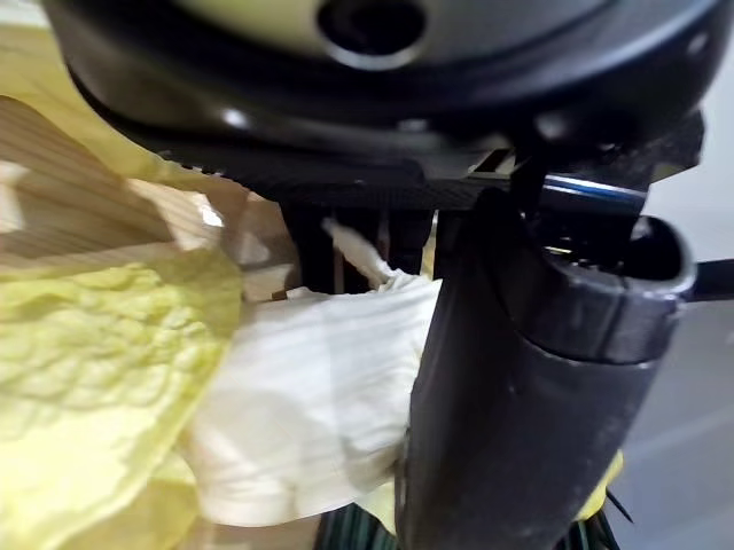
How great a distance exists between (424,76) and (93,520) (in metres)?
0.11

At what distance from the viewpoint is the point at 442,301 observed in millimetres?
67

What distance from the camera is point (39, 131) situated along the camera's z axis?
0.09 m

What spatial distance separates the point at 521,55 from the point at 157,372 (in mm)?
93

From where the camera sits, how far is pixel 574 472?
0.06 metres

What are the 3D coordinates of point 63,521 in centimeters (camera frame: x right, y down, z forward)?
(-6.5, 4.7, 6.8)

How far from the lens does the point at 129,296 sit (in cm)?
7.7

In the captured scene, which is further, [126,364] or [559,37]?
[126,364]

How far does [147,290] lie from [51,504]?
0.155 ft

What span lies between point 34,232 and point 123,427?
0.06m

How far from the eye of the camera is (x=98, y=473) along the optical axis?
78mm

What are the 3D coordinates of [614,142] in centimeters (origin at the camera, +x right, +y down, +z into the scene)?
(3.2, -2.0, 4.7)

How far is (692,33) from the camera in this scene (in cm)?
3.4

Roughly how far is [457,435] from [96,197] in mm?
120

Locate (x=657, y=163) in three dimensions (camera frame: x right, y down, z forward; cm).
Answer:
(4.1, -1.9, 5.0)

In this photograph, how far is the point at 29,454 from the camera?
63 millimetres

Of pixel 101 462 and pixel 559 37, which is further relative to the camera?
pixel 101 462

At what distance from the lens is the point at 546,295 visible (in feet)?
0.15

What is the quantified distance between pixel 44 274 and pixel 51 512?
0.185 feet

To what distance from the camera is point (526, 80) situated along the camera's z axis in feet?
0.13

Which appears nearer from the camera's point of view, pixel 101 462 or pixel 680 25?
pixel 680 25
